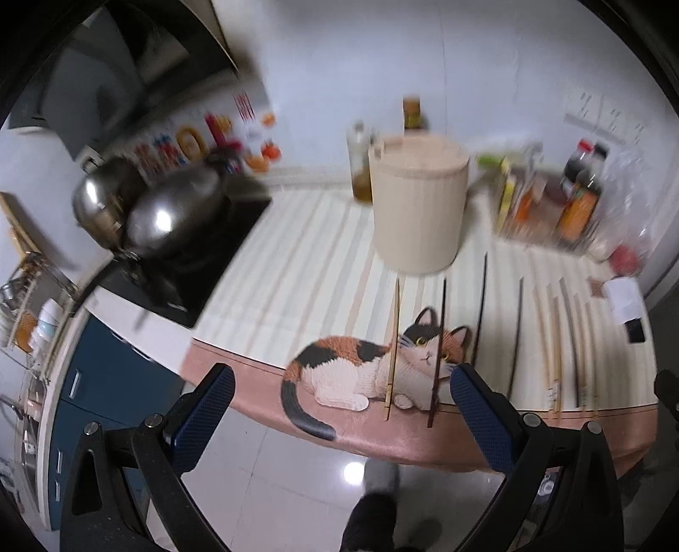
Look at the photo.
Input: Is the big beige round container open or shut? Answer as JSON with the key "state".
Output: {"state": "shut"}
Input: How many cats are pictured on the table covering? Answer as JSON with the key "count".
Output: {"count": 1}
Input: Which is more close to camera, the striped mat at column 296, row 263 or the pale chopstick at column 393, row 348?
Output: Pretty sure it's the pale chopstick.
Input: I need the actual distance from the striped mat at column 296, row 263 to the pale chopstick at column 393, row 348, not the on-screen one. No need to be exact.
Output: Around 25 centimetres, point to point.
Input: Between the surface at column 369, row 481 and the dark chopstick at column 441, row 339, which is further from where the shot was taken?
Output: The surface at column 369, row 481, by depth.
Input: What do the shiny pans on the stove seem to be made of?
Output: Metal
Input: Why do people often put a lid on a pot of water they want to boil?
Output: To keep heat in so it boils faster
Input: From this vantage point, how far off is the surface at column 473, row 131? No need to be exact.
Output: The depth is 41 centimetres.
